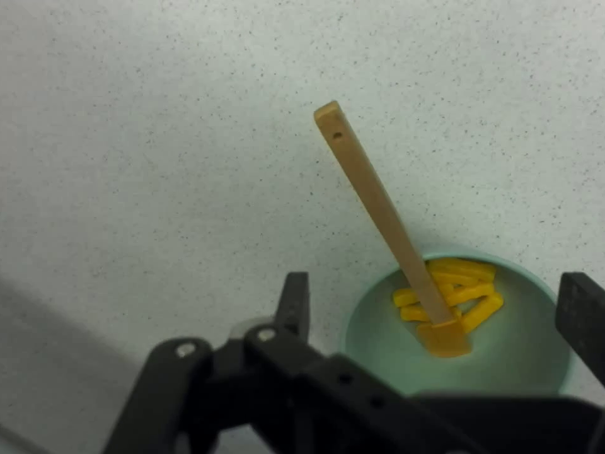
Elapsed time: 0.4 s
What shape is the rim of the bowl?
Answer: The rim of the bowl is round.
In terms of depth, which comes first from the camera: the spoon at 378,201 or point 388,327?
Answer: spoon at 378,201
Please report the distance between the lens and point 165,29. Answer in cm. Digits only.
Answer: 37.7
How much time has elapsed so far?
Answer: So far, 0.4 s has elapsed.
Give me the depth of the bowl at 522,354. Answer in cm. Digits only.
Answer: 36.3
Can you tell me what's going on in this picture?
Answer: A black gripper is positioned over a pale green bowl holding some yellow pieces and a spatula with a wooden handle, all on a speckled light surface.
